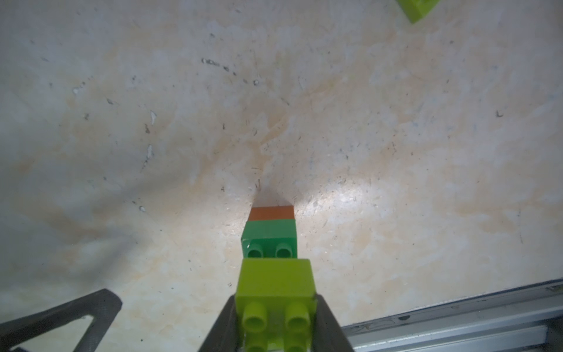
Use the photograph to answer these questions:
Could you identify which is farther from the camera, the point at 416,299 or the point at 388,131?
the point at 416,299

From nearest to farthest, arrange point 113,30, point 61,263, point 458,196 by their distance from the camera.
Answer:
point 113,30, point 458,196, point 61,263

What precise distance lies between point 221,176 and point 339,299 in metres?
0.141

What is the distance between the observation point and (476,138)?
0.126m

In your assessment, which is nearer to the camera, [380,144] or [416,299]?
[380,144]

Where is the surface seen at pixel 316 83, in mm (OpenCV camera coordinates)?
(24, -59, 119)

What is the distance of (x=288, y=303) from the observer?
0.071 metres

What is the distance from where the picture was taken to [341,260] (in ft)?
0.528

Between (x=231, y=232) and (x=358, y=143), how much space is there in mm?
111

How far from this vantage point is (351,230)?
15.2 centimetres

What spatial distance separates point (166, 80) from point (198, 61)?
0.023 meters

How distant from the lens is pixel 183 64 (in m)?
0.119

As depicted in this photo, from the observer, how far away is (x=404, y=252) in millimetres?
156

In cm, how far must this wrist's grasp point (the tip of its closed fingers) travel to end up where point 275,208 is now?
6.0

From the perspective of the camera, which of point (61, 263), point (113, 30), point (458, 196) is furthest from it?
point (61, 263)

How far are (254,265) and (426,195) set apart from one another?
131mm

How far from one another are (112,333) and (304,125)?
264mm

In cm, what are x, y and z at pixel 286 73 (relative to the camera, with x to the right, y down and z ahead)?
(0.5, -6.4, 11.9)

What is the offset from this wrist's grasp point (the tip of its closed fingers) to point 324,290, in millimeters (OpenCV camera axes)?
(40, 33, 76)

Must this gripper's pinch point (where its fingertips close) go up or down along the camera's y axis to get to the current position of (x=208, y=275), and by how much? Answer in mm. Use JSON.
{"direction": "down", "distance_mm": 21}

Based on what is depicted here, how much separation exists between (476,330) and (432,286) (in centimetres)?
6.4

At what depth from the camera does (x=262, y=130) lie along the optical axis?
130 millimetres

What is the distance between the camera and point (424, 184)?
137 millimetres

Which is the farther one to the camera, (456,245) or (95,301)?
(456,245)

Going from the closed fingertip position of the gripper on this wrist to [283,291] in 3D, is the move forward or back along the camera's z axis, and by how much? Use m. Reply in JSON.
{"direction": "back", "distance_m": 0.023}

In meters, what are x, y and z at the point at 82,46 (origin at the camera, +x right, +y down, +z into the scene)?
(-0.116, -0.078, 0.118)

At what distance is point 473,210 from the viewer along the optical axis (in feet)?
0.468
